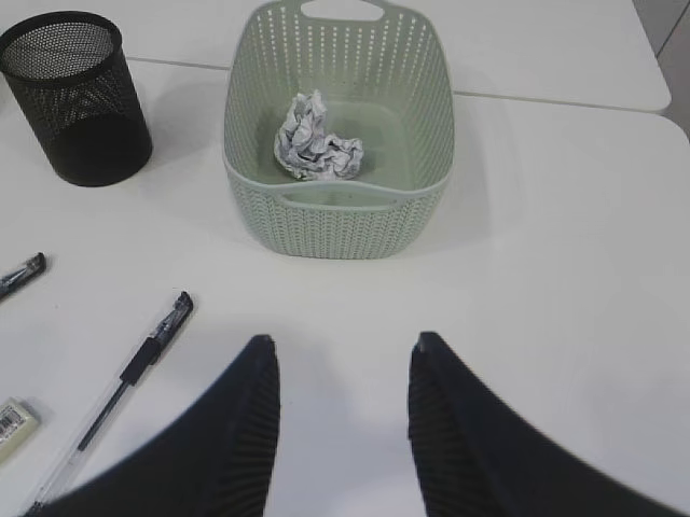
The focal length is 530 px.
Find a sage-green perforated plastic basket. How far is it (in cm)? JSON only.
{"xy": [380, 72], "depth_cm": 47.5}
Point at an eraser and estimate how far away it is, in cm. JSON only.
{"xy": [17, 422], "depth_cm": 30.1}
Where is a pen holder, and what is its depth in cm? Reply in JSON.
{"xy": [63, 65], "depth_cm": 41.4}
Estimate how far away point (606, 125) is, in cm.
49.6
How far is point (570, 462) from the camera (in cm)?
7.1
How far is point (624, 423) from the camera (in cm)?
32.9
